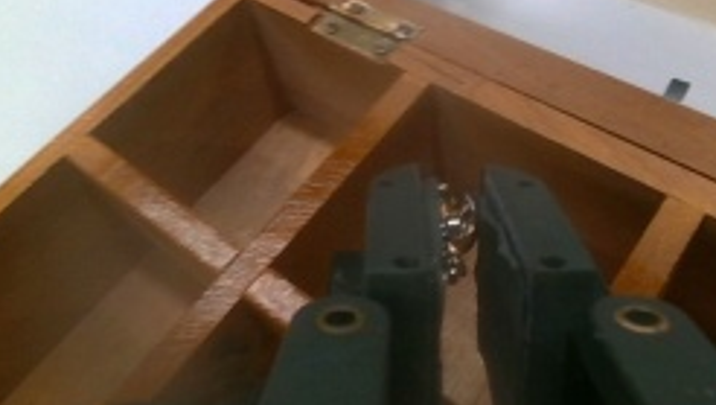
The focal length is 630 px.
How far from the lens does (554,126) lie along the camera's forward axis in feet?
0.426

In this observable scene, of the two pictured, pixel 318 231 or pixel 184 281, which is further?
pixel 184 281

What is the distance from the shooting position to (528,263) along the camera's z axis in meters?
0.076

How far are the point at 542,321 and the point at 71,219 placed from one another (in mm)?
130

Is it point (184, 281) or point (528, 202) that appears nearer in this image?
point (528, 202)

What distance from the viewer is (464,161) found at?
155mm

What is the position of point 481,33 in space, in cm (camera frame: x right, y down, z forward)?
(3.1, -4.2, 15.4)

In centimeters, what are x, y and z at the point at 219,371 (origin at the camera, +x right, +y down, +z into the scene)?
(-2.4, 3.0, 11.4)

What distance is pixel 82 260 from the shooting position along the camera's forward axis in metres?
0.174

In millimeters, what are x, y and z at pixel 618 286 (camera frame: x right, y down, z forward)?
(46, 15, 110)

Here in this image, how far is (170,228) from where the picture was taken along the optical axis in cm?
13.6

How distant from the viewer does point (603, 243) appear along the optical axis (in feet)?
0.453

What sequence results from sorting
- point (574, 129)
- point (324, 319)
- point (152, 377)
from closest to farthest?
point (324, 319) → point (152, 377) → point (574, 129)

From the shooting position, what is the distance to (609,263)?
0.460 ft

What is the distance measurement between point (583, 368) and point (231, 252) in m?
0.078

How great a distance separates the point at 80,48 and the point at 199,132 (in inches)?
4.01

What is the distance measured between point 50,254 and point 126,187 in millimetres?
37

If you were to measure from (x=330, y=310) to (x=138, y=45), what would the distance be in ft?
0.671

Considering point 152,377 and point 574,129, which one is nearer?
point 152,377

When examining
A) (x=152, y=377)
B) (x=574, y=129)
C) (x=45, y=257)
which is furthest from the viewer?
(x=45, y=257)

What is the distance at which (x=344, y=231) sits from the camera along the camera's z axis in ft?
0.446

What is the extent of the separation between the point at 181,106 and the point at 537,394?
5.07 inches

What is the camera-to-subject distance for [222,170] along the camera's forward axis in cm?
19.9
